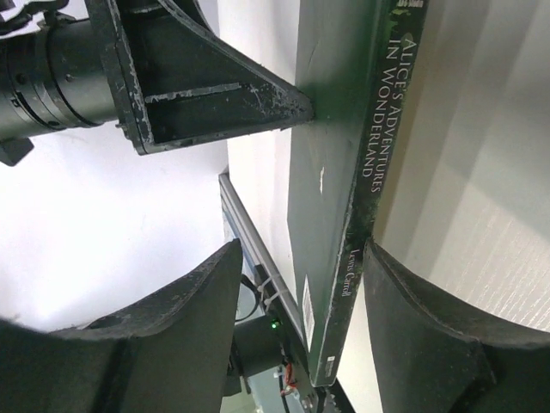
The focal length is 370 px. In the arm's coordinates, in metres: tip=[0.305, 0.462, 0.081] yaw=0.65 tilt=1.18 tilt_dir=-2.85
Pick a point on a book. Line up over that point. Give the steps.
Book: pixel (358, 33)
Going straight down, the gripper lands at: (335, 239)
Error right in the image ~ -0.004 m
Error up in the image ~ 0.077 m
Image right, in the arm's axes = (cos(yaw), sin(yaw)) = (cos(0.65), sin(0.65)) = (0.796, 0.605)
Image up, in the arm's axes = (-sin(yaw), cos(yaw)) = (-0.605, 0.796)
Move = error right * image right + error up * image up = -0.004 * (0.796, 0.605) + 0.077 * (-0.605, 0.796) = (-0.050, 0.059) m
New position = tip + move = (0.305, 0.462) + (-0.050, 0.059) = (0.255, 0.521) m
Length of the move = sqrt((-0.050)**2 + 0.059**2) = 0.077 m
Lined up to begin with (within 0.02 m)? 0.077 >= 0.02, so no
